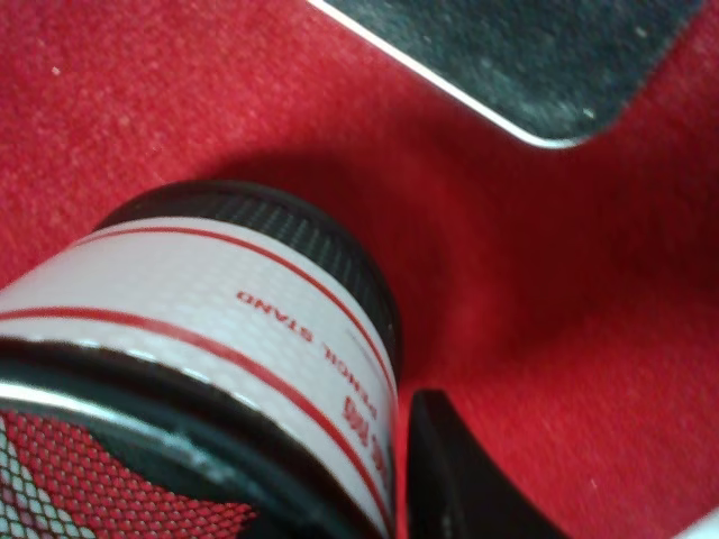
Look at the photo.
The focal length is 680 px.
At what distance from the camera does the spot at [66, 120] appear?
171 millimetres.
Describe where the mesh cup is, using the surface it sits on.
The mesh cup is on a red, fabric-like surface.
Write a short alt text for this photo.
Close-up of a mesh pencil stand with a white label, next to a dark flat object with a rounded corner.
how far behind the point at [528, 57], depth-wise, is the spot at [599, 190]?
36 millimetres.
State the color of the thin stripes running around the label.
The thin stripes around the label are red.
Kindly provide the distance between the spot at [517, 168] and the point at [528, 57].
39 millimetres.
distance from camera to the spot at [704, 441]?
192 millimetres.
